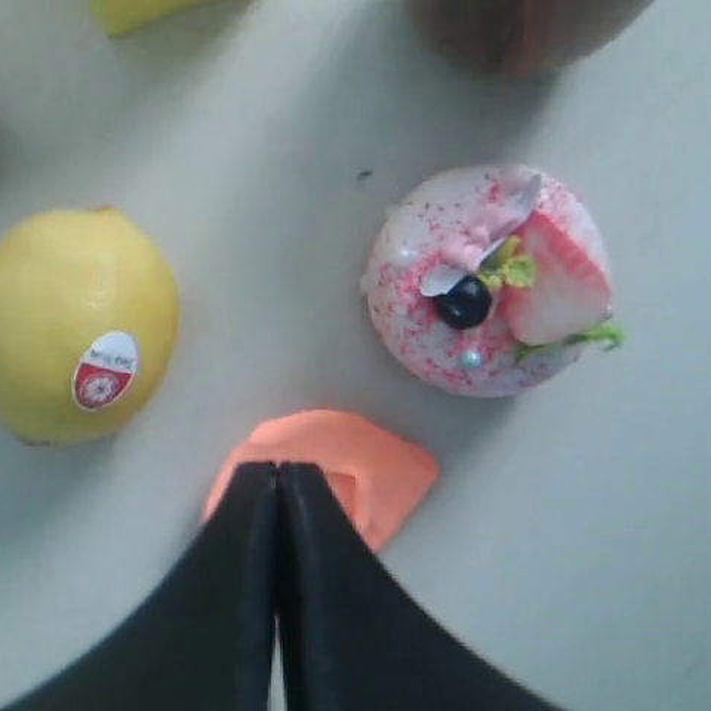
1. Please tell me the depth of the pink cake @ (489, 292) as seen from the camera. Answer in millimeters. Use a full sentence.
From where the picture was taken, the pink cake @ (489, 292) is about 200 mm away.
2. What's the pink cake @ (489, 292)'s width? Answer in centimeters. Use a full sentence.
For the pink cake @ (489, 292), the width is 6.8 cm.
